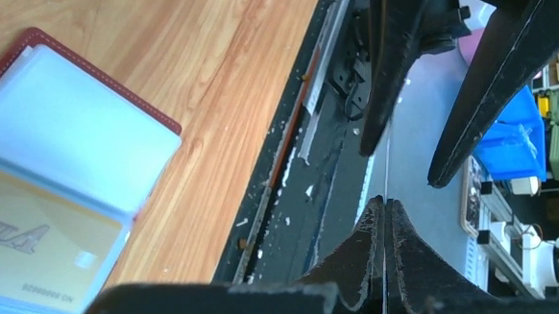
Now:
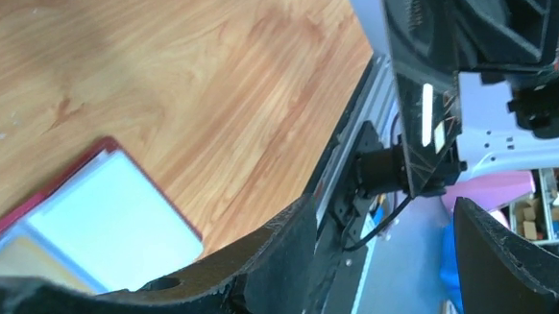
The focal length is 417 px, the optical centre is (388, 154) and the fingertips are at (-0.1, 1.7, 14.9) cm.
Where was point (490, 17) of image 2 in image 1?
out of view
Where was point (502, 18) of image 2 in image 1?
out of view
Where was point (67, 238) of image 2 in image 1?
[16, 149]
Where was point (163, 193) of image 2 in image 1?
[122, 87]
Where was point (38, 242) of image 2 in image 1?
out of view
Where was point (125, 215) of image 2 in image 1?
[79, 117]
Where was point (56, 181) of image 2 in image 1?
out of view
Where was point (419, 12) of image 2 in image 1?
out of view
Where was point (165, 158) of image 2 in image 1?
[115, 46]
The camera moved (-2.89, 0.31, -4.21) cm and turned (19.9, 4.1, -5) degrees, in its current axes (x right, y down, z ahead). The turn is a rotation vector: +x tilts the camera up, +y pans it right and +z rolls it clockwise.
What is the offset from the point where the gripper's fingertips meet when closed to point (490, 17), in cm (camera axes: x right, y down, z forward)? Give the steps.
Same point in image 1: out of view, so can't triangulate
Depth by eye ~ 16.1 cm
Right of the camera = (x - centre x) * depth / focal length = (490 - 388) * 16.1 / 417 = 3.9 cm
Down from the camera = (y - centre y) * depth / focal length = (17 - 154) * 16.1 / 417 = -5.3 cm
From the fingertips = (right, down, depth) - fingertips = (3.9, -5.3, 16.1) - (-0.1, 1.7, 14.9) = (4.0, -7.0, 1.2) cm
Between the fingers? no
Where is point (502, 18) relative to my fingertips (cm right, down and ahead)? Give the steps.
Same point in image 1: out of view, so can't triangulate
Depth by eye ~ 18.1 cm
Right of the camera = (x - centre x) * depth / focal length = (502 - 388) * 18.1 / 417 = 4.9 cm
Down from the camera = (y - centre y) * depth / focal length = (18 - 154) * 18.1 / 417 = -5.9 cm
From the fingertips = (right, down, depth) - fingertips = (4.9, -5.9, 18.1) - (-0.1, 1.7, 14.9) = (5.0, -7.6, 3.2) cm
Between the fingers? no
